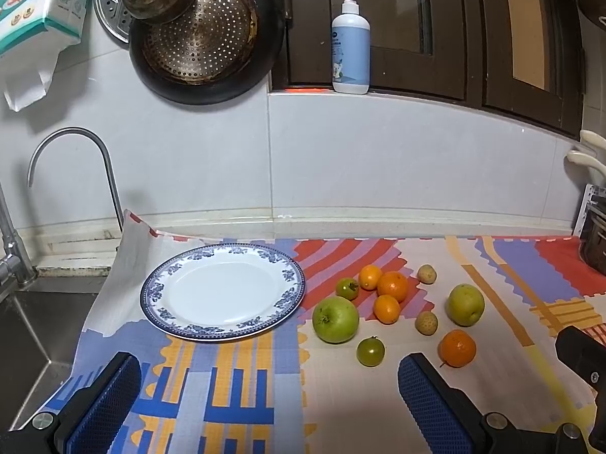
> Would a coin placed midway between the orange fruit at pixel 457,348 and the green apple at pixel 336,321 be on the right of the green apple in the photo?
yes
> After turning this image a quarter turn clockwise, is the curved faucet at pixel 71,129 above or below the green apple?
above
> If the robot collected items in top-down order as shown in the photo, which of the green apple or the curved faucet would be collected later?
the green apple
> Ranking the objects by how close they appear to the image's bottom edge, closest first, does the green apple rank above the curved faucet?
yes
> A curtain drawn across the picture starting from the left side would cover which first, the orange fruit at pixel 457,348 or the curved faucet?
the curved faucet
